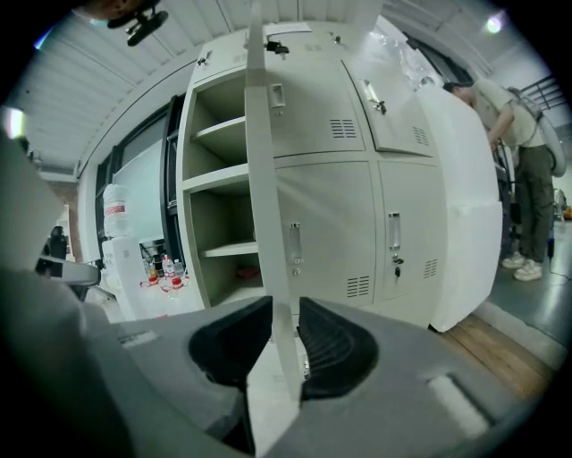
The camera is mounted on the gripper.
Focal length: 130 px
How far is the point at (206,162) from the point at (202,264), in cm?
42.3 centimetres.

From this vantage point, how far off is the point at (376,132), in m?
0.298 metres.

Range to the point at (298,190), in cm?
33.7 centimetres.

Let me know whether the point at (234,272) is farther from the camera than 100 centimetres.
No.

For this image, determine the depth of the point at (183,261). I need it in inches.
50.9 inches.

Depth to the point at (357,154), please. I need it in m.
0.317 metres.

